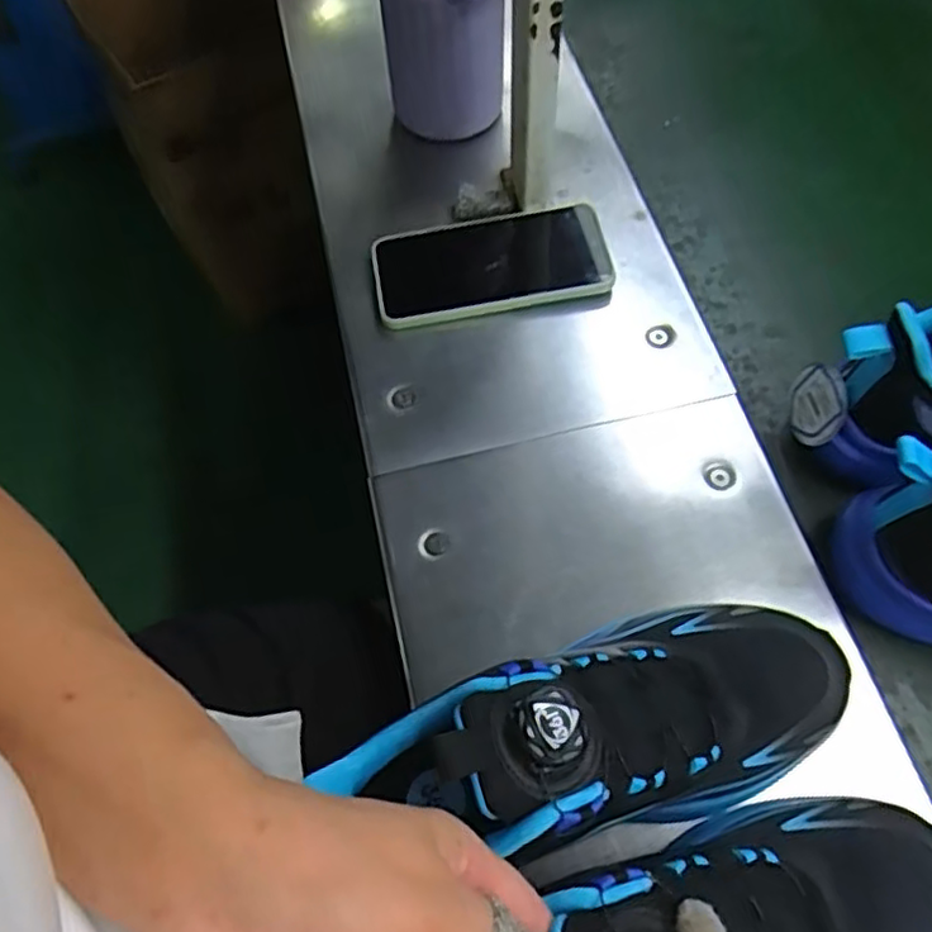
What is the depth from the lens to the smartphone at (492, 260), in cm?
53.1
